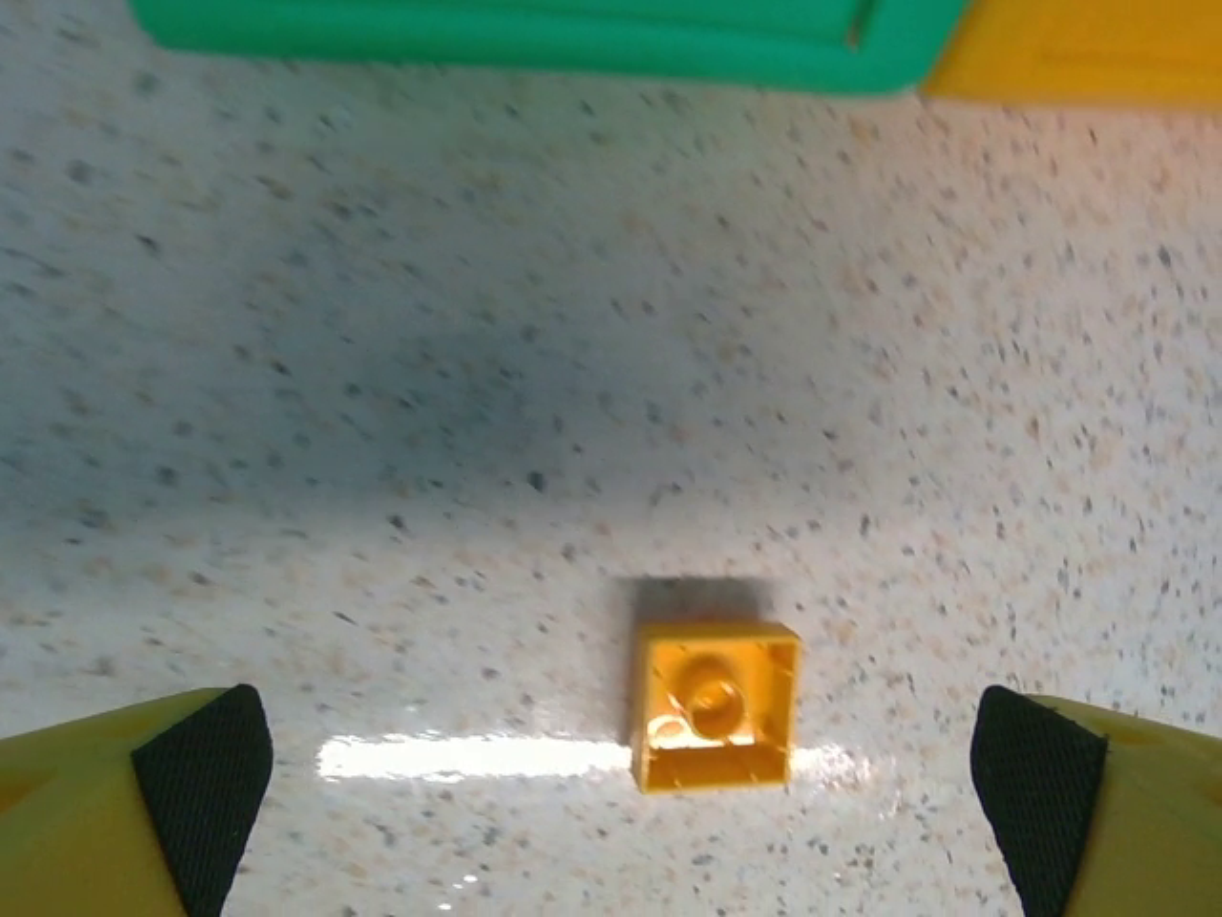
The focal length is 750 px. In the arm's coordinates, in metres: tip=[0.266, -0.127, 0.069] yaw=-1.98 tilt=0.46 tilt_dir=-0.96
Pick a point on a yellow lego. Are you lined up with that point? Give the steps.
Yellow lego: at (715, 686)
Where the gripper would land: (550, 603)
Error right in the picture ≈ 0.031 m
Error up in the picture ≈ -0.017 m
Picture right, in the arm's axes = (cos(yaw), sin(yaw)) = (cos(-1.98), sin(-1.98)) = (-0.398, -0.917)
Picture up, in the arm's axes = (-sin(yaw), cos(yaw)) = (0.917, -0.398)
Move = error right × picture right + error up × picture up = 0.031 × (-0.398, -0.917) + (-0.017) × (0.917, -0.398) = (-0.028, -0.022) m
New position = tip + move = (0.266, -0.127) + (-0.028, -0.022) = (0.238, -0.149) m
Length of the move = √((-0.028)² + (-0.022)²) = 0.036 m
Lined up (within 0.02 m)? 0.036 ≥ 0.02, so no
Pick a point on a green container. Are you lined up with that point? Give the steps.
Green container: at (829, 46)
Where the gripper would land: (550, 603)
Error right in the picture ≈ 0.039 m
Error up in the picture ≈ 0.096 m
Picture right, in the arm's axes = (cos(yaw), sin(yaw)) = (cos(-1.98), sin(-1.98)) = (-0.398, -0.917)
Picture up, in the arm's axes = (-sin(yaw), cos(yaw)) = (0.917, -0.398)
Move = error right × picture right + error up × picture up = 0.039 × (-0.398, -0.917) + 0.096 × (0.917, -0.398) = (0.073, -0.074) m
New position = tip + move = (0.266, -0.127) + (0.073, -0.074) = (0.339, -0.201) m
Length of the move = √(0.073² + (-0.074)²) = 0.104 m
Lined up (within 0.02 m)? 0.104 ≥ 0.02, so no
